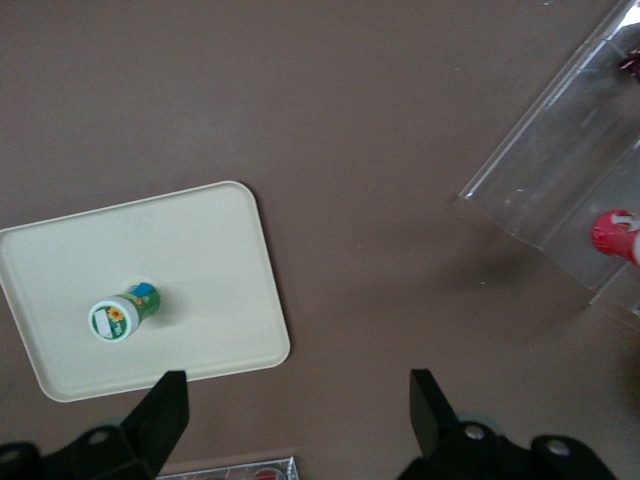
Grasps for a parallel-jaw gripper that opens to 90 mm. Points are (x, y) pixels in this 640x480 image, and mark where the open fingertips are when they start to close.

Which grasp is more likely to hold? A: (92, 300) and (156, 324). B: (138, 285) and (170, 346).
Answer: A

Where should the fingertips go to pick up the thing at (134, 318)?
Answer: [[105, 288], [142, 335]]

